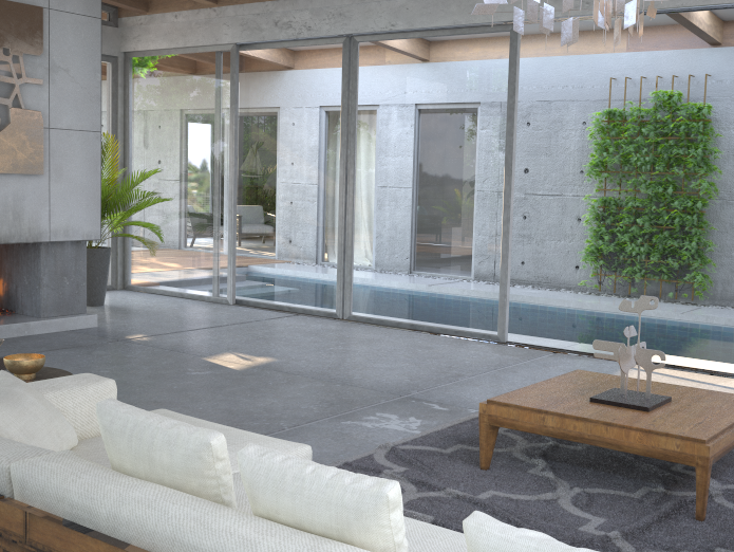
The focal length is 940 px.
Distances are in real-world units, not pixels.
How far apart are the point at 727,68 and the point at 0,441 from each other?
32.5 ft

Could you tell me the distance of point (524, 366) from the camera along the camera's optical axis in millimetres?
7100

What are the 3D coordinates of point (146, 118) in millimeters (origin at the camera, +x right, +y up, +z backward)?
(-2493, 1778, -10768)

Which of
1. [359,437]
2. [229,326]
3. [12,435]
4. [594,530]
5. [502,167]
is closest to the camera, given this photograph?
[12,435]

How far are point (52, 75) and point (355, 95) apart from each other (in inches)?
107

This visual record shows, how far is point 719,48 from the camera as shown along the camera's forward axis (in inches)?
426

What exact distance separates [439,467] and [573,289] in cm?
806

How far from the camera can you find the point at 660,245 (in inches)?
441

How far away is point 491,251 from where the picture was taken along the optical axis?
816 cm

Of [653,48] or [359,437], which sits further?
[653,48]

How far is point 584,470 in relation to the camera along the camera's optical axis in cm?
450

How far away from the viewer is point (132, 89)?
10.9 meters

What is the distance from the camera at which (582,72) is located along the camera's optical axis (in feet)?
39.1

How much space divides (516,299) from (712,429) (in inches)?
301

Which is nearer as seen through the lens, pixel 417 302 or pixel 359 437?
pixel 359 437

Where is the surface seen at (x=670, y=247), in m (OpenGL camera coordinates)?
(3.68, 0.34, -11.19)

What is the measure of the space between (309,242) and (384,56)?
78.8 inches

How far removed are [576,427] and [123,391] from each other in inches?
121

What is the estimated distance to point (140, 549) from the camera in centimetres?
244

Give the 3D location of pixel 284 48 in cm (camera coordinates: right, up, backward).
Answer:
(-83, 230, -951)

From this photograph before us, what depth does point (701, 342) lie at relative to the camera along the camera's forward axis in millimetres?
8804

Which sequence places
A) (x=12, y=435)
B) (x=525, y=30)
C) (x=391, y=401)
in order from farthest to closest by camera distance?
1. (x=525, y=30)
2. (x=391, y=401)
3. (x=12, y=435)

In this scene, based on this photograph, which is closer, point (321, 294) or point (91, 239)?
point (91, 239)
